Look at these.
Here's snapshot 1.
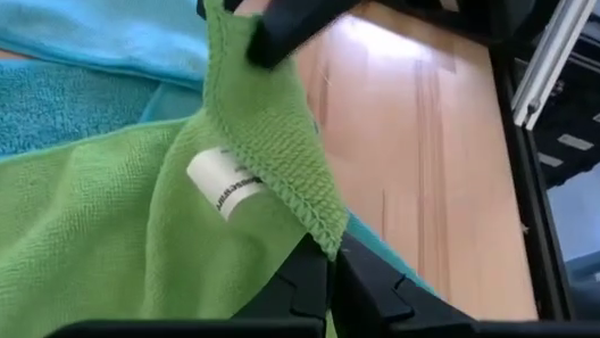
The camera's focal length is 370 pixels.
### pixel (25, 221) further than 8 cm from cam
Yes

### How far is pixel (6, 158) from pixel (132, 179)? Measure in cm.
I'd say 7 cm.

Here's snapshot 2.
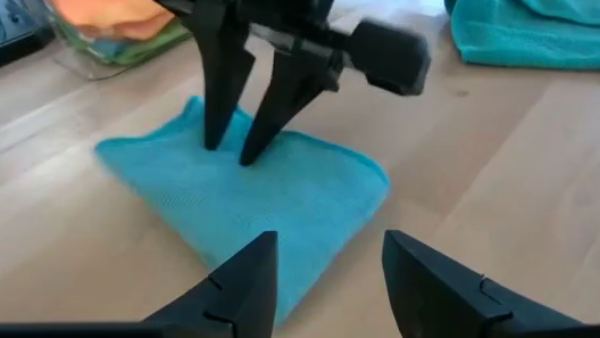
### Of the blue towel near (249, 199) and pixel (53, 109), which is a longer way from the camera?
Looks like pixel (53, 109).

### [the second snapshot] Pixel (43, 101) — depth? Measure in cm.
38 cm from the camera.

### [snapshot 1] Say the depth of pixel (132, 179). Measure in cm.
The camera is 17 cm from pixel (132, 179).

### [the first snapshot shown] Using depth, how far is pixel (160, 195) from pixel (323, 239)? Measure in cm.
It comes to 9 cm.

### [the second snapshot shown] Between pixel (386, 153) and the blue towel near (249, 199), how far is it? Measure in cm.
That's roughly 12 cm.

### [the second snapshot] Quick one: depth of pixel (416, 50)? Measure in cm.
Depth: 19 cm.

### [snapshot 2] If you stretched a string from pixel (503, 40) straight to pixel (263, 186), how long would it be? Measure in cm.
About 28 cm.

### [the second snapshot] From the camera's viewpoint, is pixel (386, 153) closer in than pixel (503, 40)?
Yes

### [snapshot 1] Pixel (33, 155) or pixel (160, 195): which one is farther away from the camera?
Pixel (33, 155) is further.

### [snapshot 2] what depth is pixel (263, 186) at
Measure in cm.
I'd say 23 cm.

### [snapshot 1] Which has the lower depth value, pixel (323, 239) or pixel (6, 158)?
Pixel (323, 239), by the look of it.

